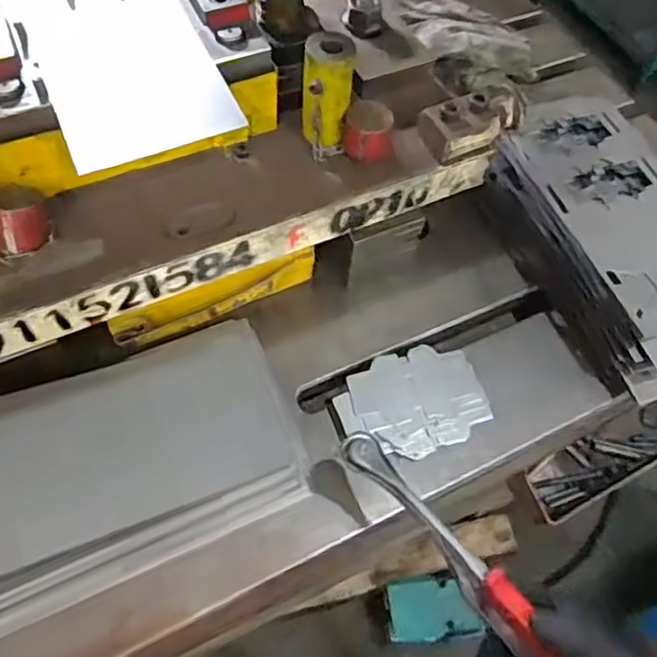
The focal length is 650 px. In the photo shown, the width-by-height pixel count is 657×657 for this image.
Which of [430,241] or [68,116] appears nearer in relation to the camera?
[68,116]

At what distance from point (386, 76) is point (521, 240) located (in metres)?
0.218

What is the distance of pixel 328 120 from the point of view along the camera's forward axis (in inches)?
20.75

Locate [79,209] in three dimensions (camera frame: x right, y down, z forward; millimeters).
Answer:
(-198, -97, 508)

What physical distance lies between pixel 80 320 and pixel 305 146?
0.234m

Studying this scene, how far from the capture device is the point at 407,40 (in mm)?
598

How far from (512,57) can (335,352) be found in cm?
43.4

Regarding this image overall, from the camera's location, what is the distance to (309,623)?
52.63 inches

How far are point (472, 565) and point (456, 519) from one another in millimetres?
965

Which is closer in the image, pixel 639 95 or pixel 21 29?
pixel 21 29

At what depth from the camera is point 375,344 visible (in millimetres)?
635

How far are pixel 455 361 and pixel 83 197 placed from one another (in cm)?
34.8

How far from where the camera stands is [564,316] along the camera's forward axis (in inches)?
24.98

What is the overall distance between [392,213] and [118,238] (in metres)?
0.236

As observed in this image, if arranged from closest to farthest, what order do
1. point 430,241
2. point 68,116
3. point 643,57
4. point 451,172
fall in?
1. point 68,116
2. point 451,172
3. point 430,241
4. point 643,57

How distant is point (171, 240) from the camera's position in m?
0.508

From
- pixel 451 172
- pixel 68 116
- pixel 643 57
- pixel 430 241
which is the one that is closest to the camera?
pixel 68 116

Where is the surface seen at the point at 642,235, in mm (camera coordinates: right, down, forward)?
(299, -90, 603)

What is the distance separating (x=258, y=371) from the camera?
550 millimetres

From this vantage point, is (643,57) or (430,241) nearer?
(430,241)

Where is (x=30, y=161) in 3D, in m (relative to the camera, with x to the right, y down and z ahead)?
(-0.225, -0.128, 0.477)

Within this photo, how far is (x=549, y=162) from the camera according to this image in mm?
622

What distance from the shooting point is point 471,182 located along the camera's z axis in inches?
23.45
